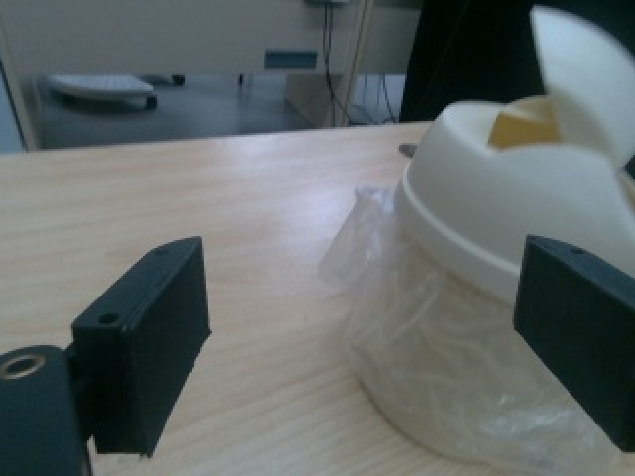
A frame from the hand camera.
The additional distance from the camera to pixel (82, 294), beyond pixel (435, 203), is twelve centimetres.
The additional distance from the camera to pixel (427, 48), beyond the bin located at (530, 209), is one hundred thirty-four centimetres.
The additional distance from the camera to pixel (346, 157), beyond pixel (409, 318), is thirty-two centimetres.
